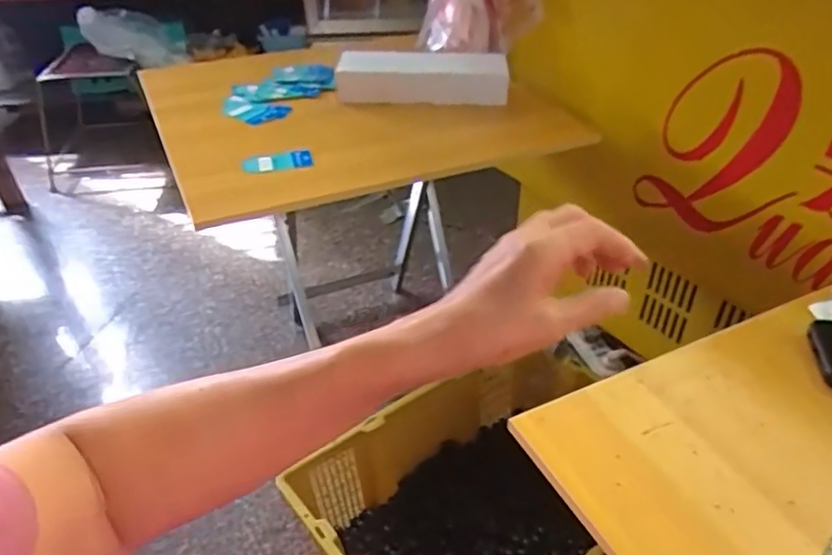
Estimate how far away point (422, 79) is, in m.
0.997
